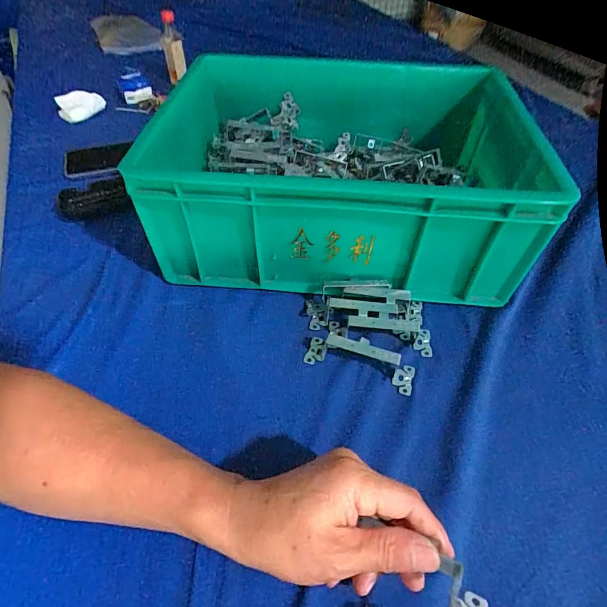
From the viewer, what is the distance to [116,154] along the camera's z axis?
0.575 metres

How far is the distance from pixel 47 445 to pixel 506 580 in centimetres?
33.1

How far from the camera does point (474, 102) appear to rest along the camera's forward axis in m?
0.548

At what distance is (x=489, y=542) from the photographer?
286mm

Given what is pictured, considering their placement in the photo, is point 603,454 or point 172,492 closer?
point 172,492

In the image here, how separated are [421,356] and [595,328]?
194 mm

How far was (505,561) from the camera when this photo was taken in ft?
0.914

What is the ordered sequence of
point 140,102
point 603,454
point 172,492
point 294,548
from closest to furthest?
point 294,548 < point 172,492 < point 603,454 < point 140,102

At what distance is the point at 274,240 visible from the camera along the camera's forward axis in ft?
1.295

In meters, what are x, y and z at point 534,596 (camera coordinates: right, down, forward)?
(0.158, 0.200, 0.266)

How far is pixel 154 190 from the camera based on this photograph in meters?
0.345

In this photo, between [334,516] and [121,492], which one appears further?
[121,492]

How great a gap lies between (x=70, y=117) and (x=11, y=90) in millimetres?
686

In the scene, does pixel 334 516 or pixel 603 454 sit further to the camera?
pixel 603 454

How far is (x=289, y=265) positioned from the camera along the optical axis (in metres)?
0.424

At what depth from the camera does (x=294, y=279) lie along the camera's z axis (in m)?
0.440

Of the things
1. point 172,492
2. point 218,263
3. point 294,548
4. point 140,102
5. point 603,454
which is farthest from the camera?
point 140,102

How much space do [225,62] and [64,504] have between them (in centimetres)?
52.5

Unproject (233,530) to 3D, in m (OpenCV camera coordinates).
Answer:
(-0.043, 0.140, 0.239)

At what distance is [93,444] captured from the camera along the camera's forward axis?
26.9cm

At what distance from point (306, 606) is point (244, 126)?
499 millimetres

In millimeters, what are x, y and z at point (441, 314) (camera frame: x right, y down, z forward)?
(151, 12, 426)

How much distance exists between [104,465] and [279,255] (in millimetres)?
245
